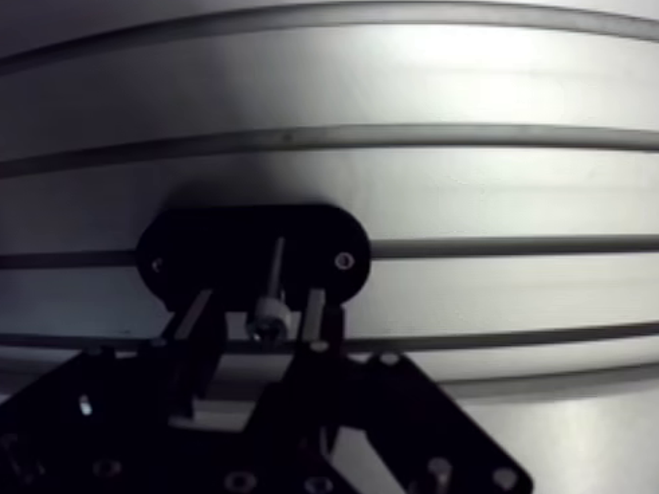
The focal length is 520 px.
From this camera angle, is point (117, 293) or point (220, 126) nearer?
point (220, 126)

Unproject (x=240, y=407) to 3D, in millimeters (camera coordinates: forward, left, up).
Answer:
(252, 46, -82)

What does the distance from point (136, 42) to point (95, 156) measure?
56 millimetres

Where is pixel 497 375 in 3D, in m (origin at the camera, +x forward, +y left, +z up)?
(0.247, -0.085, -0.065)

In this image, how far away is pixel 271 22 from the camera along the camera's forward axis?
190 millimetres

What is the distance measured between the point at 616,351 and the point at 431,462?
19.6 cm

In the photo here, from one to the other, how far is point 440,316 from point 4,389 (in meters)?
0.262

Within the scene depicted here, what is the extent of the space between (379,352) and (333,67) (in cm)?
13.4

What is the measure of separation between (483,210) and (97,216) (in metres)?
0.174

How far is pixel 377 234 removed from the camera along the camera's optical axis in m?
0.219

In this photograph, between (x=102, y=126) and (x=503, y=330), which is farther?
(x=503, y=330)

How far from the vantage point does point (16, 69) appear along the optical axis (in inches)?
7.81

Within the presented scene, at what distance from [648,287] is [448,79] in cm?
14.5

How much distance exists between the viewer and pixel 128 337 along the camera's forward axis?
0.818 ft

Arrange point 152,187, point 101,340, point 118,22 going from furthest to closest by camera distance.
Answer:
1. point 101,340
2. point 152,187
3. point 118,22

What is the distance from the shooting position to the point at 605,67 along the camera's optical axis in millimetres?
182

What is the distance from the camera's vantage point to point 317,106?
0.651ft

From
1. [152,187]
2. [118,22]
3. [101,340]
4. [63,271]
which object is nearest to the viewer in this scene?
[118,22]

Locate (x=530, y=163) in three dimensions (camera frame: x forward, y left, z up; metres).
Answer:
(0.202, -0.084, 0.035)

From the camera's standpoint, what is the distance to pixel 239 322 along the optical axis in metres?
0.241

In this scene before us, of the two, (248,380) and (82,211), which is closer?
(82,211)

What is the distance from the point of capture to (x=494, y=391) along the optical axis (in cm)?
24.3

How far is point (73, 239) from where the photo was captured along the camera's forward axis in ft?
0.750
